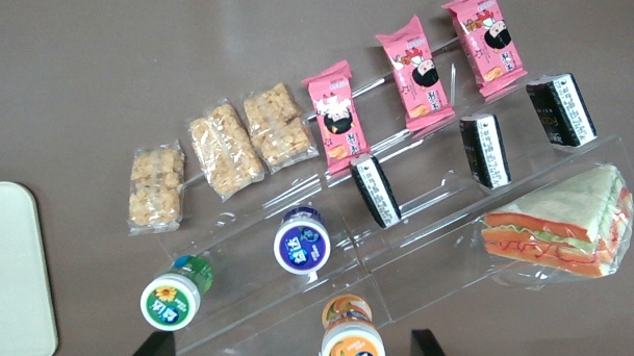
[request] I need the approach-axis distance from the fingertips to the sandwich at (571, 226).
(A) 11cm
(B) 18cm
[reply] B
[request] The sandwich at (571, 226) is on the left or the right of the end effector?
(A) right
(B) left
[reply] A
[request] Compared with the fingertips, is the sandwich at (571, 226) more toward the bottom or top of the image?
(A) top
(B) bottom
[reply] A
